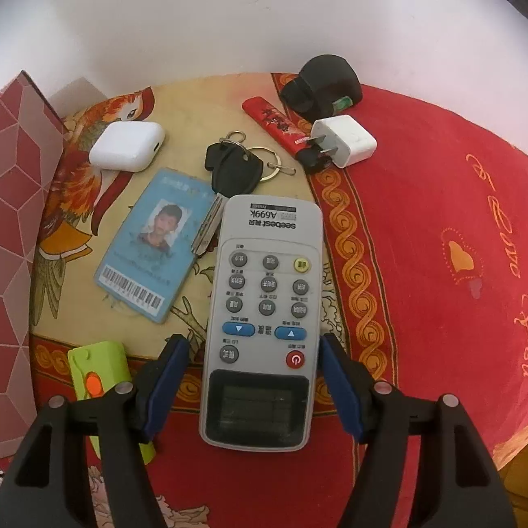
What does the remote control measure across?
Looks like 0.050 m.
Compute the depth of the remote control in camera coordinates.
I'd estimate 0.111 m.
